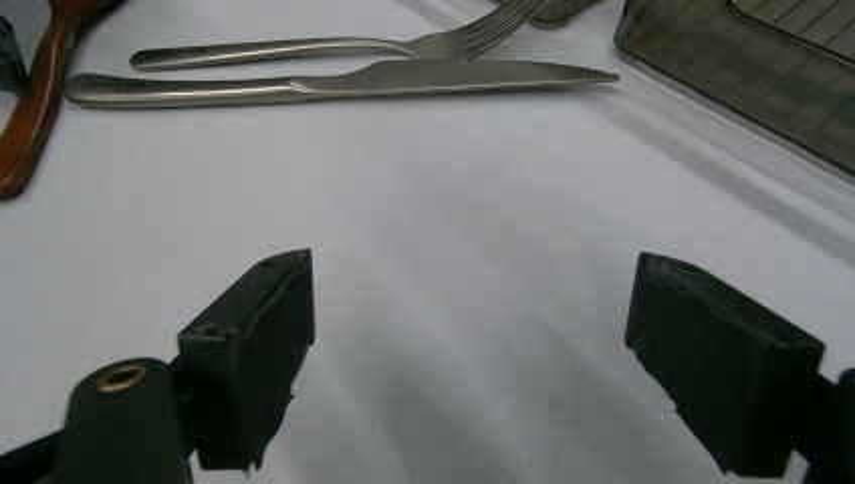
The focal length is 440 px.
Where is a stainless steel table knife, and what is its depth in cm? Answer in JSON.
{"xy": [390, 77], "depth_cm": 17.6}
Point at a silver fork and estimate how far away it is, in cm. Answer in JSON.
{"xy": [460, 43], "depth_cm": 18.5}
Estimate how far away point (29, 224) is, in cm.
15.7
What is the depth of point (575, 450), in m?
0.10
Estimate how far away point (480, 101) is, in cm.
17.3
